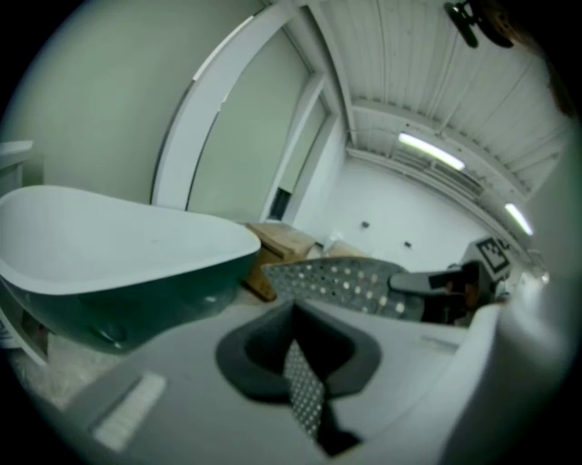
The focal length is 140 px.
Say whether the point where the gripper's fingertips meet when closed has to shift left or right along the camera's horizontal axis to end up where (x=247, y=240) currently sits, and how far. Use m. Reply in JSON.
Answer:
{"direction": "left", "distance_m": 0.296}

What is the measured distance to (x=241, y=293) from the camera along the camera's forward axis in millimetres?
1052

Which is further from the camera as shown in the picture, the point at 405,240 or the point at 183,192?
the point at 405,240

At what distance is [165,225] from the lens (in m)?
0.581

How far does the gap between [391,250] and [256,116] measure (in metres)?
3.570

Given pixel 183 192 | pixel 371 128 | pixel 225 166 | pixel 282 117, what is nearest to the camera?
pixel 183 192

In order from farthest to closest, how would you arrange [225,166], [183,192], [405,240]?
[405,240] > [225,166] > [183,192]

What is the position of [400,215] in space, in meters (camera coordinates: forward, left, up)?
(2.730, -2.549, 0.417)

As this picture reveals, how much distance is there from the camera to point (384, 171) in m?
2.816

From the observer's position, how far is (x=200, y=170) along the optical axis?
827 millimetres

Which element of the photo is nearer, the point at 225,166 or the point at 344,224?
the point at 225,166

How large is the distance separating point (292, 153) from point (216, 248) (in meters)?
1.637

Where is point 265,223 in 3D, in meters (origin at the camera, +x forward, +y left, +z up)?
(1.320, 0.257, 0.092)

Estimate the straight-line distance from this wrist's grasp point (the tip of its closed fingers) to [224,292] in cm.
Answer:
75.4

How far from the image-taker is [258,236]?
3.353 feet

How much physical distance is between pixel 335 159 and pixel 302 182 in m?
1.098

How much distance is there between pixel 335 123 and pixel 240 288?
2754 mm

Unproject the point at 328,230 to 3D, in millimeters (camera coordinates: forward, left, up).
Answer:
(3467, -940, 80)

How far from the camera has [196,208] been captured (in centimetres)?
93.3

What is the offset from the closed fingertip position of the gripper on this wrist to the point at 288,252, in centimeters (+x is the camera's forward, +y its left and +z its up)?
(82.2, 3.2, -7.6)

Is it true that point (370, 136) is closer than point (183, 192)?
No

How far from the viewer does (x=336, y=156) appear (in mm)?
2659

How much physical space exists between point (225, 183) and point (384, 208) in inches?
130.01

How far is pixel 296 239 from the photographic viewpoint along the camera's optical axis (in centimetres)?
126.4

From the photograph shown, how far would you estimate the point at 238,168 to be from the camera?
3.594 feet

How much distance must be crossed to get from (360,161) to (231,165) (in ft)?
10.727

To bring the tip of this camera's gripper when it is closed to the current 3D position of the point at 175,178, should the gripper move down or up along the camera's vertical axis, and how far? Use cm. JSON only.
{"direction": "up", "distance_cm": 40.1}
